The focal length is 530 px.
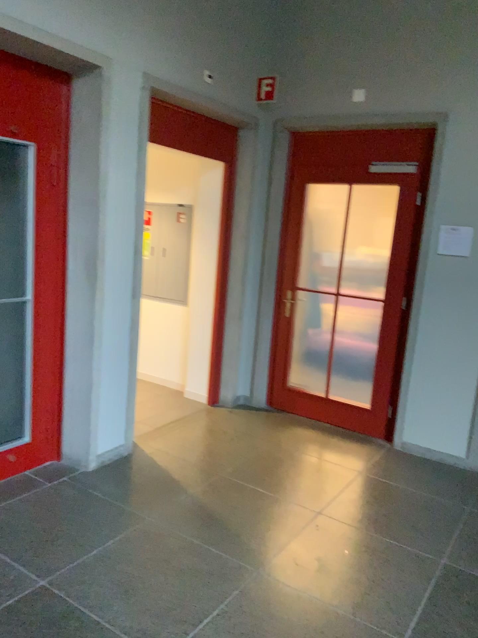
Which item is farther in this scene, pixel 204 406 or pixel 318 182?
pixel 204 406

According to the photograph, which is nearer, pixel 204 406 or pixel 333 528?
pixel 333 528

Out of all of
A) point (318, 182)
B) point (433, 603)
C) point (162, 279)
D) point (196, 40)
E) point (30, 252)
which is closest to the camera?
point (433, 603)

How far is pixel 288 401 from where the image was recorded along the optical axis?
462 cm

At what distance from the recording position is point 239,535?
273cm

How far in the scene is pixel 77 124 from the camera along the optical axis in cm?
303

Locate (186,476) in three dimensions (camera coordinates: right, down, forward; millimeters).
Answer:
(-322, 1028, 3328)

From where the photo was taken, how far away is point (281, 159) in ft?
14.6

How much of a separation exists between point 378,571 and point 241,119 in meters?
3.35

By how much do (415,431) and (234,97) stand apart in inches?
115

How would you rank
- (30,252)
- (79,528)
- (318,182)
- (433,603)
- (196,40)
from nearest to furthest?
(433,603) → (79,528) → (30,252) → (196,40) → (318,182)

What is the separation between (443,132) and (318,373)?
2.09 metres

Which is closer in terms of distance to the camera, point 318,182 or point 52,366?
point 52,366

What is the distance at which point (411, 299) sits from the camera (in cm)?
393

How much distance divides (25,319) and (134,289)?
88 cm

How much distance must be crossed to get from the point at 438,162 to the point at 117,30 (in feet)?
7.46

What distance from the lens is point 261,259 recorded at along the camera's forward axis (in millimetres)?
4617

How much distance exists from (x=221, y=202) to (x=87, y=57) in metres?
1.74

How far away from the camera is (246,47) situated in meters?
4.17

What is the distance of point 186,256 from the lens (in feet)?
15.6

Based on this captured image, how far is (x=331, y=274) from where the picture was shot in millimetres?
4344

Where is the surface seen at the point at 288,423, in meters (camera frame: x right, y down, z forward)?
(0.42, 0.92, 4.38)

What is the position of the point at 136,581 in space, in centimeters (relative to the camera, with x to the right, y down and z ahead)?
(-44, 118, 233)
